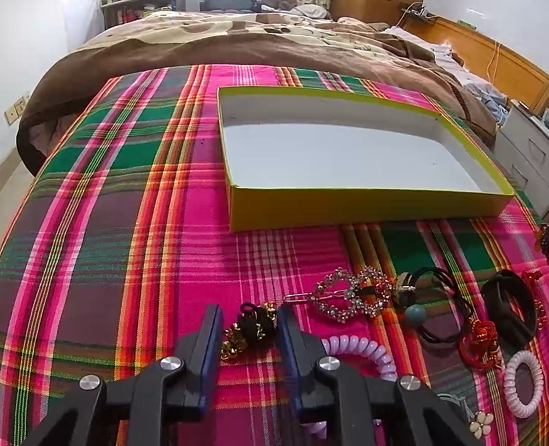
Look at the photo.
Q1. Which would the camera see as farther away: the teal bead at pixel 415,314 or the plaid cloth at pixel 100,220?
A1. The plaid cloth.

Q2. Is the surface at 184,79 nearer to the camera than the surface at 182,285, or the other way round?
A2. The surface at 182,285.

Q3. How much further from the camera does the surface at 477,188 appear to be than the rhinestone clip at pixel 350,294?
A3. Around 105 millimetres.

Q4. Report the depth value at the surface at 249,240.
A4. Around 155 millimetres.

